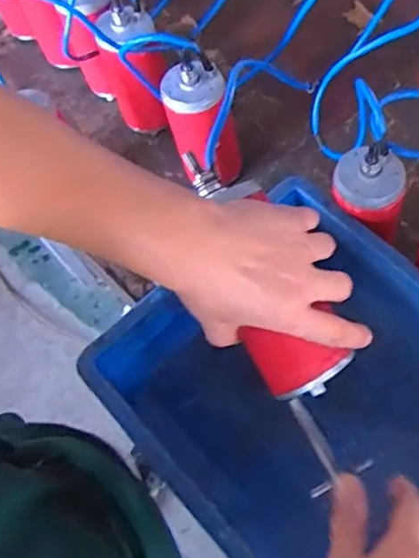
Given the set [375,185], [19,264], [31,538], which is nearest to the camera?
[31,538]

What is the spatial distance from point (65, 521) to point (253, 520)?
239 mm

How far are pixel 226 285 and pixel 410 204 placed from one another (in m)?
0.476

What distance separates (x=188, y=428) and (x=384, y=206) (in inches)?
11.78

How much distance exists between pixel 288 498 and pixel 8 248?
1339mm

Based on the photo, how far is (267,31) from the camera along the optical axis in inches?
35.69

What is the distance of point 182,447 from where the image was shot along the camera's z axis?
620mm

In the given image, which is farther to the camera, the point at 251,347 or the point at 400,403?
the point at 400,403

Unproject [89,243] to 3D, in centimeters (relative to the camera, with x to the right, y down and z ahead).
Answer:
(-6.9, -2.3, 36.9)

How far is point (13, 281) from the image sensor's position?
1.701 meters

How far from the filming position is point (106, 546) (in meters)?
0.448

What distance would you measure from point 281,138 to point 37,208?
21.28 inches

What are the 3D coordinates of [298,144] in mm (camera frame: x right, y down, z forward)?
(130, -196, 815)

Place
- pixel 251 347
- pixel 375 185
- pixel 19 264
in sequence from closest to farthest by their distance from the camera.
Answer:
1. pixel 251 347
2. pixel 375 185
3. pixel 19 264

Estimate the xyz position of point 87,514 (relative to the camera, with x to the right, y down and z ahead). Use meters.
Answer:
(-0.081, 0.164, 0.456)

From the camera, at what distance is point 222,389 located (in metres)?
0.596

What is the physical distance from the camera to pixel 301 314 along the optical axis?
42.1cm

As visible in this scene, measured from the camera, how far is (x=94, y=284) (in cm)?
165.4

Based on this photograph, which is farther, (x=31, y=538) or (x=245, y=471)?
(x=245, y=471)

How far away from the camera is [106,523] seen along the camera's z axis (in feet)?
1.534

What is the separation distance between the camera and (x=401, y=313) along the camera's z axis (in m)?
0.586

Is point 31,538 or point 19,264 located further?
point 19,264

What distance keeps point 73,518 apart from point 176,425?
7.28 inches
